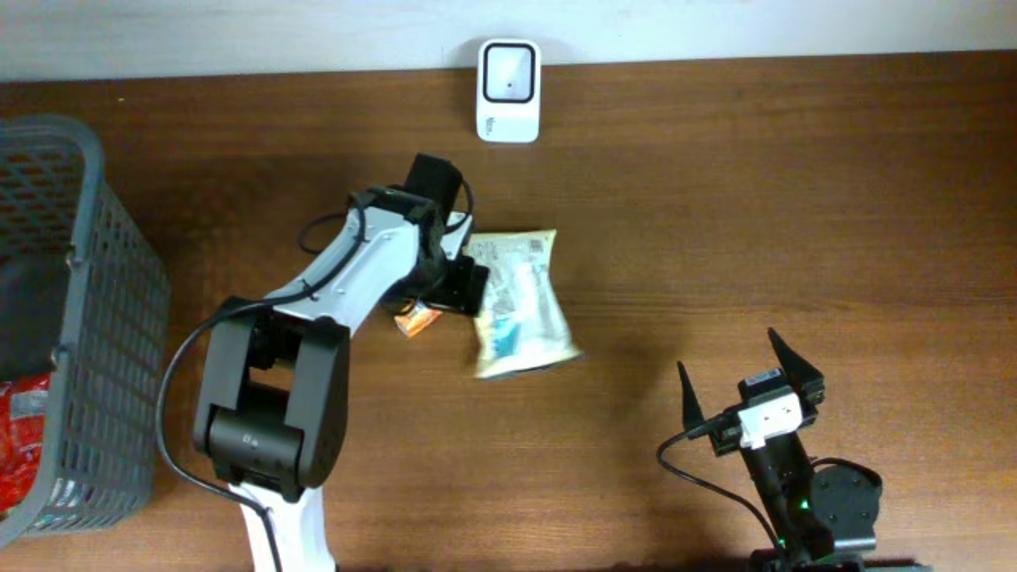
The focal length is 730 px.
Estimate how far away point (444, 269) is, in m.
0.814
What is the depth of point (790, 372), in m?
0.750
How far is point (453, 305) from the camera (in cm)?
83.4
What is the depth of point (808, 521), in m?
0.618
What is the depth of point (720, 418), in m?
0.706
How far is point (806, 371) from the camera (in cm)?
70.3
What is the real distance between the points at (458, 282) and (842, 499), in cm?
45.3
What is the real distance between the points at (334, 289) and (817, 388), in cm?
47.5
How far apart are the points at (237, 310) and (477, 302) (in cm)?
38.4
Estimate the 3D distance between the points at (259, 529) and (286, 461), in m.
0.113
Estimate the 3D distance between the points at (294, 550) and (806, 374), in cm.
49.2
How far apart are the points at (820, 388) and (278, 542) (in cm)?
51.8
